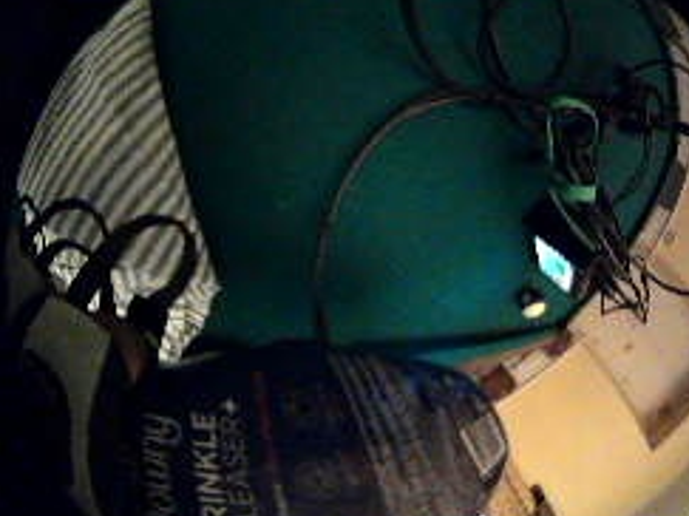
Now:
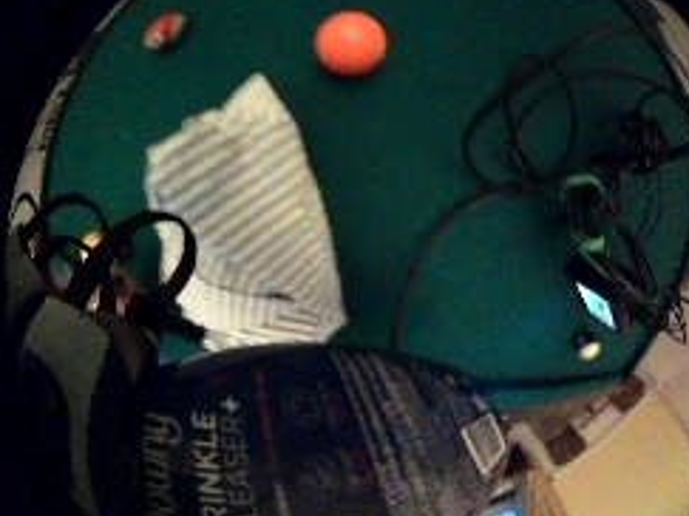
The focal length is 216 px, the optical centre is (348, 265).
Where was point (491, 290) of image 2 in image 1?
[434, 233]
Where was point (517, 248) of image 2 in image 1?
[474, 181]
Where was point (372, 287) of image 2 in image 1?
[265, 227]
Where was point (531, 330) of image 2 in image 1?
[478, 283]
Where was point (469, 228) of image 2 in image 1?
[409, 142]
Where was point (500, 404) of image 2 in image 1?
[438, 357]
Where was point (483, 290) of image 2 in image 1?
[423, 233]
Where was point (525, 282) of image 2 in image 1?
[479, 226]
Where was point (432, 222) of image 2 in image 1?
[352, 127]
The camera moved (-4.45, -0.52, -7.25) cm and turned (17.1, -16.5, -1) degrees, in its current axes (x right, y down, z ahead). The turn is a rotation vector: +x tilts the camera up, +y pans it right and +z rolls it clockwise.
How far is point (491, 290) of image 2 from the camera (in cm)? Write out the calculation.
Match in image 1: (434, 233)
Lens distortion: too large to triangulate
Depth by eye ≈ 23.8 cm
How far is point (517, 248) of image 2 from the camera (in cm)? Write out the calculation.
Match in image 1: (474, 181)
Lens distortion: too large to triangulate
Depth by eye ≈ 21.3 cm
